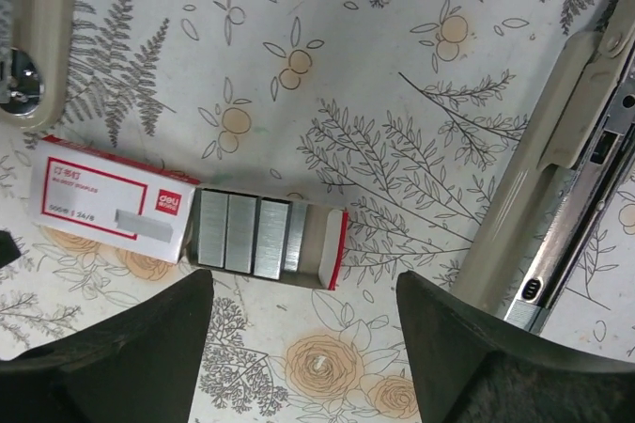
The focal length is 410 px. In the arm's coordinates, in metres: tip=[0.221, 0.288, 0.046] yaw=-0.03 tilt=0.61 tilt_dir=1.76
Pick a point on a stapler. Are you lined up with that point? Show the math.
Stapler: at (622, 66)
Spot straight below the gripper: (316, 250)
Error right in the image ≈ 0.100 m
Error up in the image ≈ 0.073 m
Image right, in the arm's axes = (cos(yaw), sin(yaw)) = (cos(-0.03), sin(-0.03)) = (1.000, -0.030)
Image up, in the arm's axes = (-sin(yaw), cos(yaw)) = (0.030, 1.000)
Move = error right × image right + error up × image up = 0.100 × (1.000, -0.030) + 0.073 × (0.030, 1.000) = (0.102, 0.070) m
New position = tip + move = (0.221, 0.288) + (0.102, 0.070) = (0.323, 0.358) m
Length of the move = √(0.102² + 0.070²) = 0.124 m
Lined up (within 0.02 m)? 0.124 ≥ 0.02, so no
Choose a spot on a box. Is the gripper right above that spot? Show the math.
Box: at (116, 201)
Spot straight below the gripper: (316, 250)
Error right in the image ≈ -0.088 m
Error up in the image ≈ 0.022 m
Image right, in the arm's axes = (cos(yaw), sin(yaw)) = (cos(-0.03), sin(-0.03)) = (1.000, -0.030)
Image up, in the arm's axes = (-sin(yaw), cos(yaw)) = (0.030, 1.000)
Move = error right × image right + error up × image up = -0.088 × (1.000, -0.030) + 0.022 × (0.030, 1.000) = (-0.087, 0.025) m
New position = tip + move = (0.221, 0.288) + (-0.087, 0.025) = (0.134, 0.313) m
Length of the move = √((-0.087)² + 0.025²) = 0.091 m
Lined up (within 0.02 m)? 0.091 ≥ 0.02, so no
